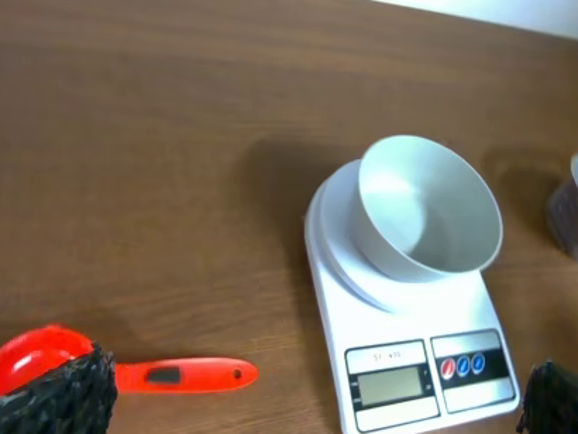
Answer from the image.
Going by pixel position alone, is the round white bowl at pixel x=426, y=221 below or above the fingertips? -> above
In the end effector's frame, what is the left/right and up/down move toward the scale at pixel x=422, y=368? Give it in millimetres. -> right 70mm and down 173mm
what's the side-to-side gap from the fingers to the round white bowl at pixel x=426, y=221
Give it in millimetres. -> right 83mm
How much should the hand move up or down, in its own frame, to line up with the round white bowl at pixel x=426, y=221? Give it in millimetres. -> down 97mm
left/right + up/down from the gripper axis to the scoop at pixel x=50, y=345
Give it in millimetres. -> left 155mm and down 102mm
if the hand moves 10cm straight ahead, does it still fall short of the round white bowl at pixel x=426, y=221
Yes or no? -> yes
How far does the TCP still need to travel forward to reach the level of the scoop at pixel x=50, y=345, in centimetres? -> roughly 12.7cm
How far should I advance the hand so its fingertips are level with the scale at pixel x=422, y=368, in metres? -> roughly 0.185m
